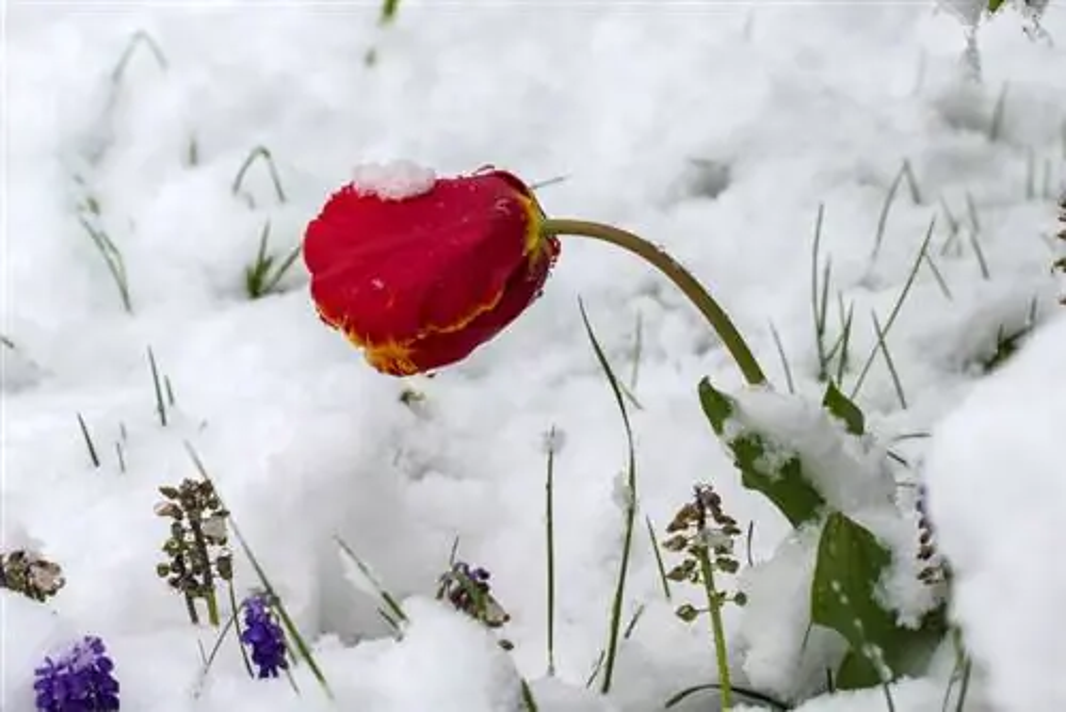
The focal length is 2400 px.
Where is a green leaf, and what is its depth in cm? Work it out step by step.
Position in the image: (864, 610)
Edge pixels: (826, 521), (898, 676)
Size in pixels = √((898 - 826)² + (676 - 521)²) = 171 px
Physical size ≈ 3.9 cm
Depth = focal length × physical size / size in pixels = 2400 × 3.9 / 171 = 54.7 cm
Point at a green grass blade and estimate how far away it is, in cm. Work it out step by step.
Position in the image: (627, 510)
Edge pixels: (580, 305), (606, 693)
Size in pixels = √((606 - 580)² + (693 - 305)²) = 389 px
Physical size ≈ 9.8 cm
Depth = focal length × physical size / size in pixels = 2400 × 9.8 / 389 = 60.5 cm
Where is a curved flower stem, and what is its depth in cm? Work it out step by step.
Position in the image: (676, 278)
Edge pixels: (544, 220), (764, 376)
Size in pixels = √((764 - 544)² + (376 - 220)²) = 270 px
Physical size ≈ 6.5 cm
Depth = focal length × physical size / size in pixels = 2400 × 6.5 / 270 = 57.8 cm
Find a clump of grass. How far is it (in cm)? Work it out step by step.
Position in the image: (267, 267)
Edge pixels: (254, 297), (269, 222)
Size in pixels = √((269 - 254)² + (297 - 222)²) = 76 px
Physical size ≈ 2.7 cm
Depth = focal length × physical size / size in pixels = 2400 × 2.7 / 76 = 85.3 cm
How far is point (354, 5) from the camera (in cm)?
106.0
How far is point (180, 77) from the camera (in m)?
0.995
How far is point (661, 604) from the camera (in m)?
0.653
